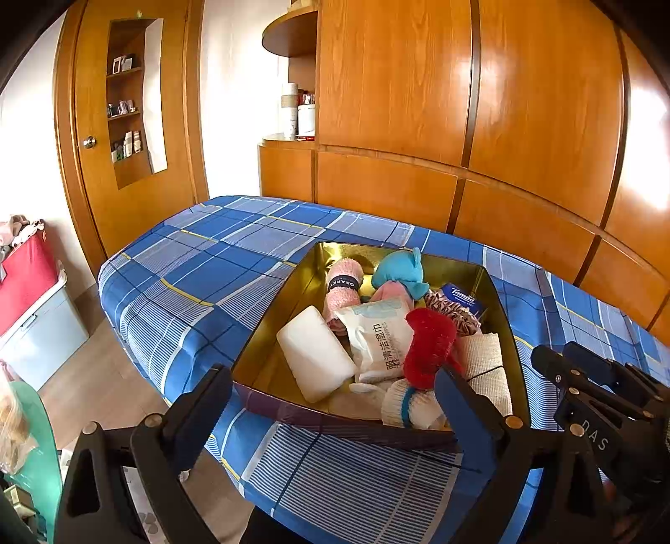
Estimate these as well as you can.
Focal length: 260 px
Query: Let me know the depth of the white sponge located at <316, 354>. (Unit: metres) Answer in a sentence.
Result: From the lens, the white sponge located at <316, 354> is about 0.246 m away.
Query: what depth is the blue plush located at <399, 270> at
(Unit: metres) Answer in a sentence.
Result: The depth of the blue plush located at <399, 270> is 0.314 m.
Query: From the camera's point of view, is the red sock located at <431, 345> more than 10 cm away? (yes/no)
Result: yes
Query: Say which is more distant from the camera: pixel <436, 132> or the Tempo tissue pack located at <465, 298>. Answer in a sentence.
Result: Between the Tempo tissue pack located at <465, 298> and pixel <436, 132>, the one that lies farther from the camera is pixel <436, 132>.
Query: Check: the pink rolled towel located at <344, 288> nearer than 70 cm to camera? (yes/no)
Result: yes
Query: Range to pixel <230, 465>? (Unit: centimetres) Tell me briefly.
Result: The depth of pixel <230, 465> is 19.7 cm.
